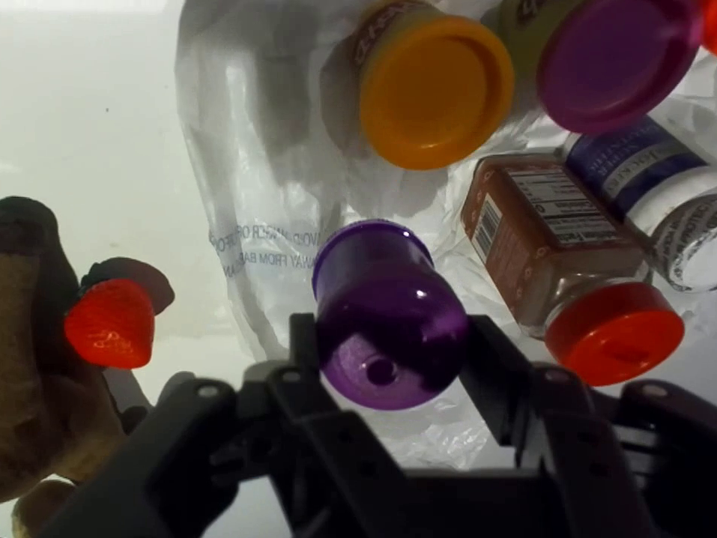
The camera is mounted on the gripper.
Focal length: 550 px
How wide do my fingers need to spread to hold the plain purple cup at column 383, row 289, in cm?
4.2 centimetres
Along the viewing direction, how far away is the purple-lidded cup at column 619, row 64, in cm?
18.2 centimetres
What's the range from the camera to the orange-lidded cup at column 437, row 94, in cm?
18.0 centimetres
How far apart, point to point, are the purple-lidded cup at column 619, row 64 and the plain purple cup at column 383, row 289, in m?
0.114 metres
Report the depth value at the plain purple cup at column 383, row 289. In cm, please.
15.4 centimetres
